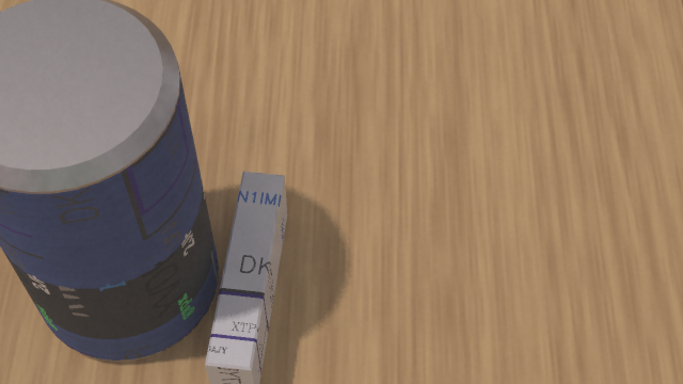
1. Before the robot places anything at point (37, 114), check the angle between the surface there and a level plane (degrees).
0 degrees.
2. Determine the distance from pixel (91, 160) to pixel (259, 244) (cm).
10.2 centimeters.
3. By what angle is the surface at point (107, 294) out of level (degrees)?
90 degrees.
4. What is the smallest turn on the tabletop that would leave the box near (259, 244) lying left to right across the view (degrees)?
84 degrees.
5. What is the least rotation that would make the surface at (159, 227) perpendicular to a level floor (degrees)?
0 degrees.
